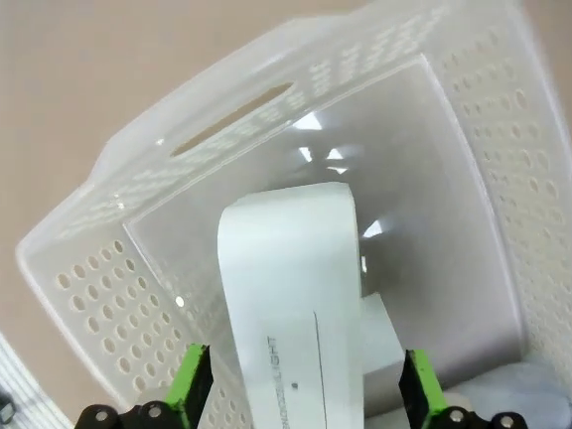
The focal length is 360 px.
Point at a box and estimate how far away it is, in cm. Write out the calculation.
Location: (289, 297)
Edges: (232, 332), (359, 325)
Size in pixels = sqrt((359 - 232)**2 + (332 - 325)**2) = 127 px
Real size ~ 4.6 cm
Distance = focal length * real size / size in pixels = 360 * 4.6 / 127 = 13.0 cm
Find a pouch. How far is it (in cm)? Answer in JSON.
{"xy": [539, 397], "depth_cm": 15.2}
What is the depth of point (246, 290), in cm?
12.3
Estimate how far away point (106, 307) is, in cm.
16.0
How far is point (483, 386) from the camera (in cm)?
18.3
